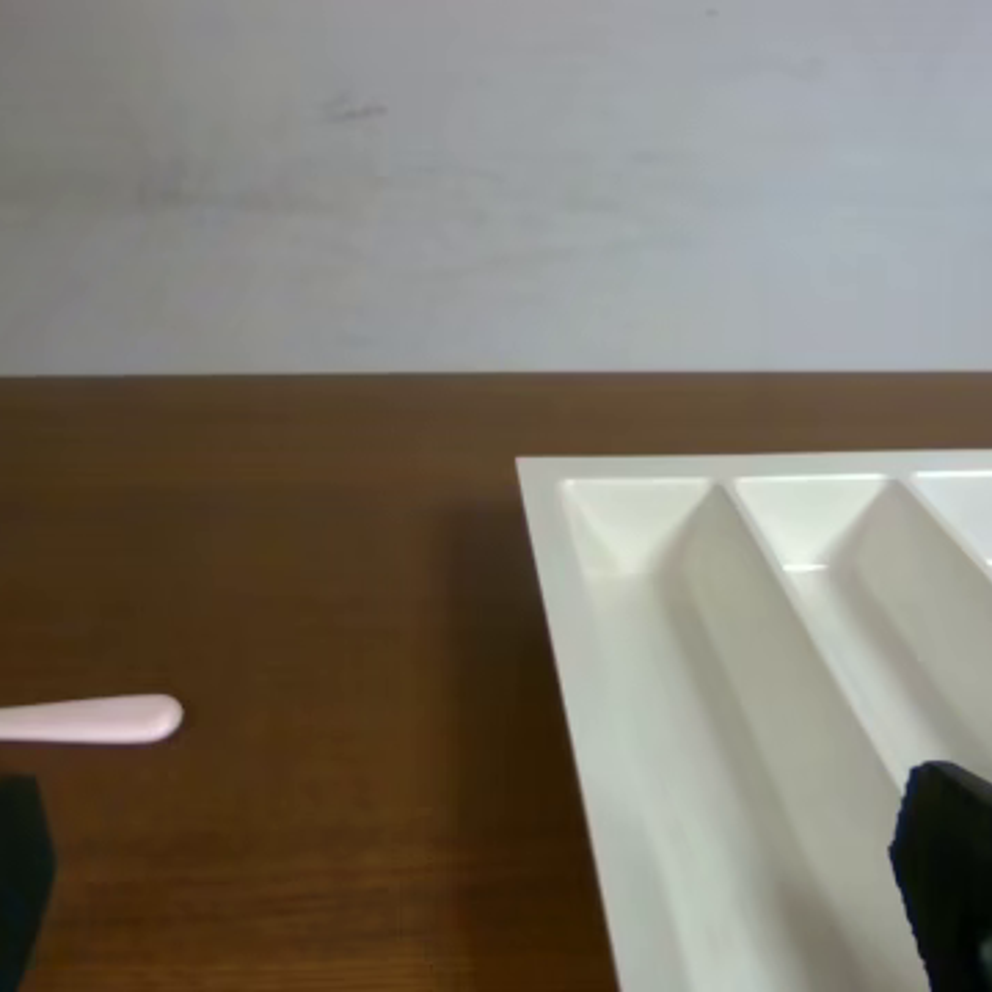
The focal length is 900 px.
**Give the along-axis distance from the fingertip plane to the tray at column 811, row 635. [centimeters]**
19.2

**Is the tray located at the right of the gripper, in this picture? Write 1 for yes and 0 for no.**
1

